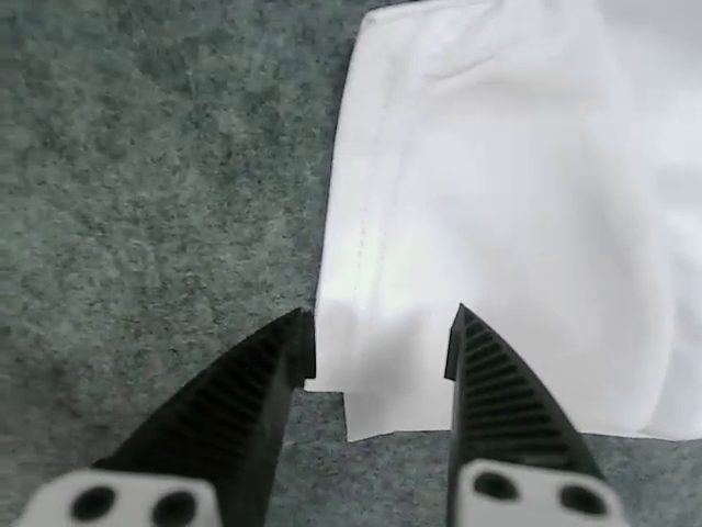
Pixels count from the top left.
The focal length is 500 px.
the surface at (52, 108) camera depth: 11.7 cm
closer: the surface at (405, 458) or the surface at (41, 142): the surface at (41, 142)
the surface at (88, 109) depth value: 11.8 cm
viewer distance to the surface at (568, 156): 12.9 cm
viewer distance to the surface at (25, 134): 11.9 cm
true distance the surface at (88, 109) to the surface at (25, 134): 1.7 cm
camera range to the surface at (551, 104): 12.3 cm
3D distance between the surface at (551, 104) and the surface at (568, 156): 1.5 cm
